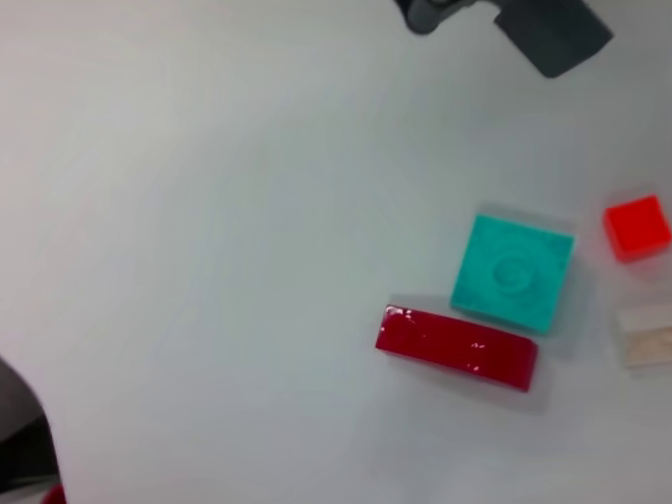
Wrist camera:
Tell me the distance from the camera to the teal block @ [512, 271].
=> The distance from the camera to the teal block @ [512, 271] comes out to 23.7 cm.
Can you tell how far pixel [264, 83] is from the camera?
=> Measured from the camera, pixel [264, 83] is 28.5 cm away.
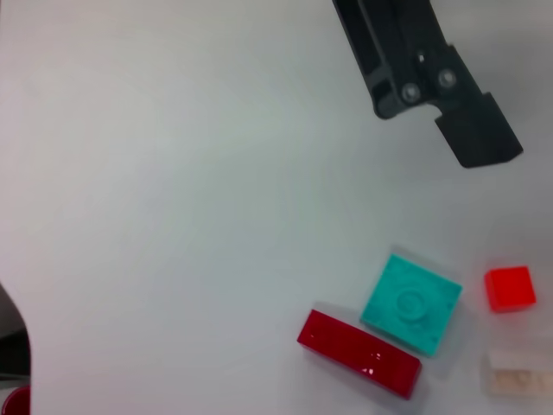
Tell me the distance from the camera to pixel [47, 378].
=> The distance from the camera to pixel [47, 378] comes out to 22.6 cm.
Can you tell how far the long dark red block @ [359, 352] is from the camera?
=> Measured from the camera, the long dark red block @ [359, 352] is 21.0 cm away.
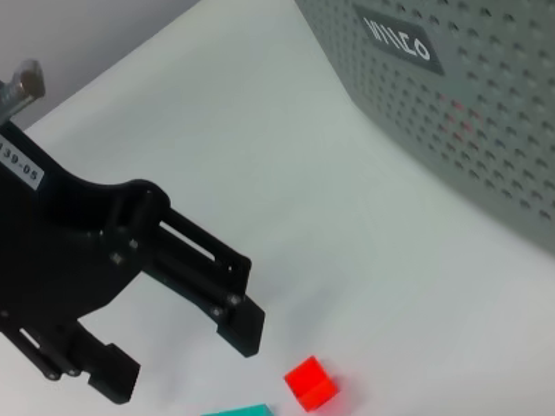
Tell me the distance from the camera to pixel [395, 302].
=> The distance from the camera to pixel [395, 302] comes out to 35.7 cm.
Can you tell how far pixel [514, 415] is from the camera?
=> Measured from the camera, pixel [514, 415] is 29.4 cm away.
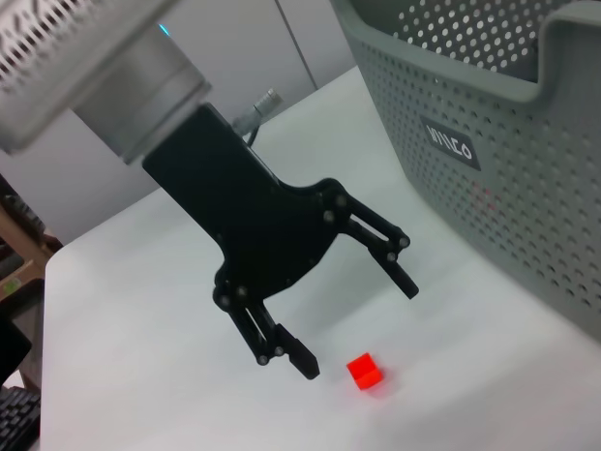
Tell me the distance from the camera to pixel [315, 329].
=> The distance from the camera to pixel [315, 329] comes out to 40.3 cm.
Can you tell how far the block @ [365, 372] is from the camera?
=> Measured from the camera, the block @ [365, 372] is 34.0 cm away.
